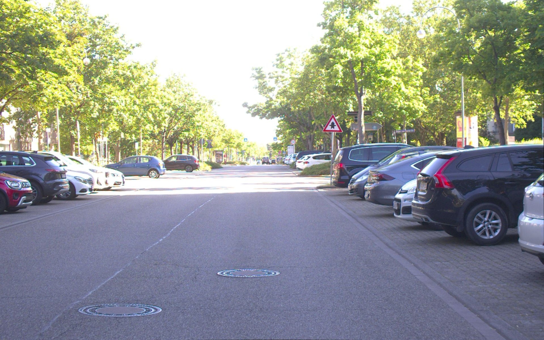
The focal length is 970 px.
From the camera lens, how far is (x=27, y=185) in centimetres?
2497

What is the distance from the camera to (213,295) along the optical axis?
10.4 m

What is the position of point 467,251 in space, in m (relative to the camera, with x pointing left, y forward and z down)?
(-2.97, 14.59, 1.27)

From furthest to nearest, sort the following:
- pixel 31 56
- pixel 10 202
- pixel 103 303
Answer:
pixel 31 56 > pixel 10 202 > pixel 103 303

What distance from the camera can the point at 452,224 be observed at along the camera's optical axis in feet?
49.5

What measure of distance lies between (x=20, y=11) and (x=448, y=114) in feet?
131

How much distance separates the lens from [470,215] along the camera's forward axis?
14800 mm

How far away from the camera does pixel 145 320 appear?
8.81 metres

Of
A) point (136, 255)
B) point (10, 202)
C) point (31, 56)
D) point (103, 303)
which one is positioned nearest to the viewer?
point (103, 303)

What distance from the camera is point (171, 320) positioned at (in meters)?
8.91

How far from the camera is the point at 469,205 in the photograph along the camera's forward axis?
1479 cm

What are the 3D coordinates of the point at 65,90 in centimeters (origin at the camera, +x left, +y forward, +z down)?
(947, 4480, -351)

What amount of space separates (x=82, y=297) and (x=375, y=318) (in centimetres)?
314

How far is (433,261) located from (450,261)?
240 millimetres

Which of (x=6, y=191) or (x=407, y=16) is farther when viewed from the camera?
(x=407, y=16)

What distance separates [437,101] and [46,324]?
57467 millimetres

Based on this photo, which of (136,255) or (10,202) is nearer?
(136,255)

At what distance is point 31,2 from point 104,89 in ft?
75.6

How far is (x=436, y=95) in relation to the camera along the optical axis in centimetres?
6434

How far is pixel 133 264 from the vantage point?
1336 centimetres

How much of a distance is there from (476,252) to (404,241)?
2325mm

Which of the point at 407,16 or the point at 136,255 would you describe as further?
the point at 407,16

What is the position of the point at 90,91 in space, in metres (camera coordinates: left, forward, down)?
(9.72, 52.57, -4.05)
